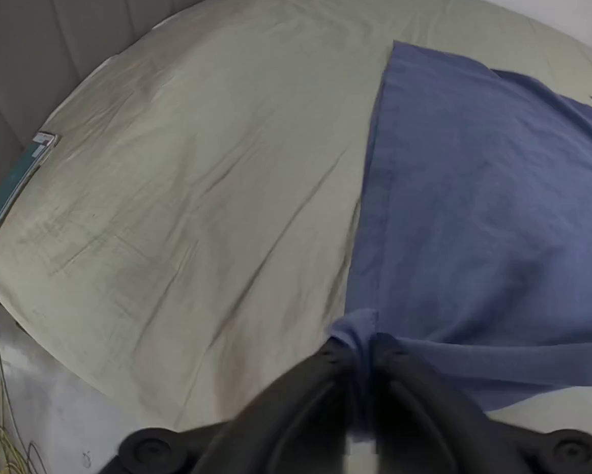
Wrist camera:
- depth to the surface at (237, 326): 179 mm
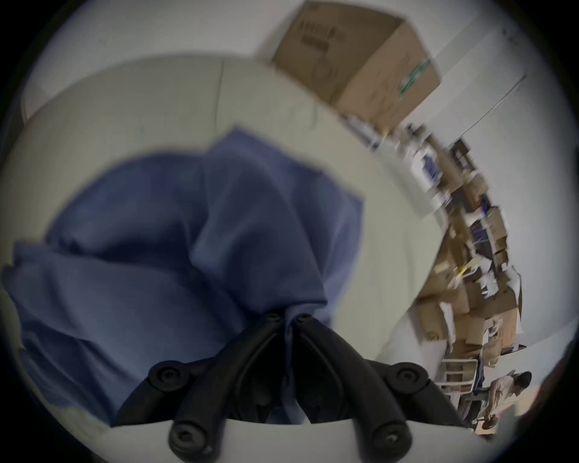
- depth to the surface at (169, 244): 121 mm
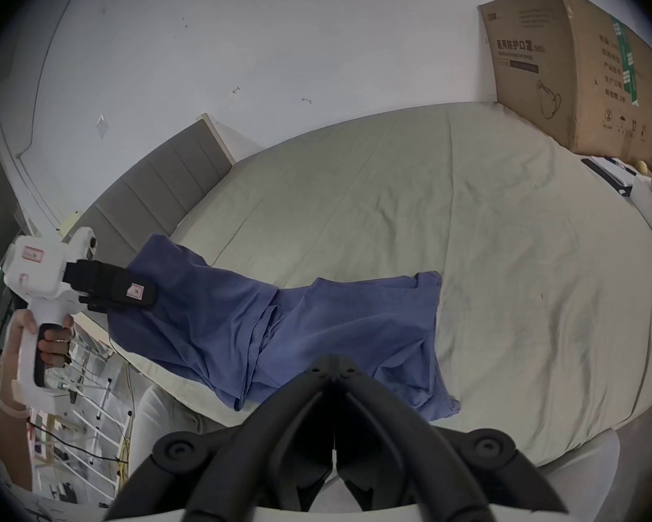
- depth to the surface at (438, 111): 687 mm
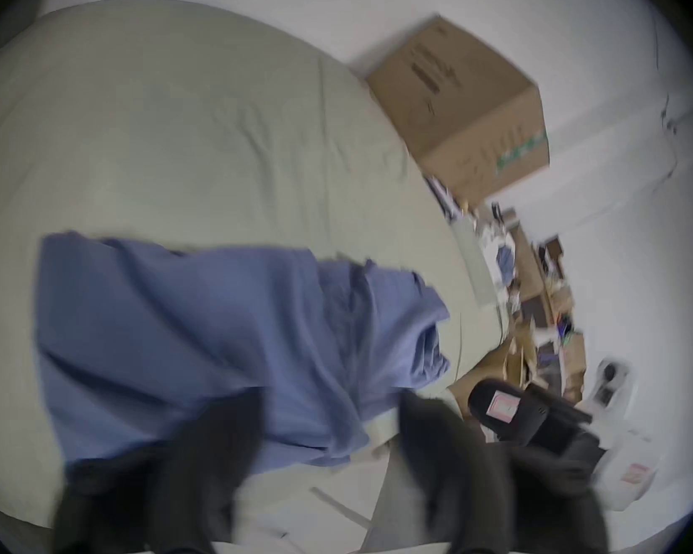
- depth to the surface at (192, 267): 147 mm
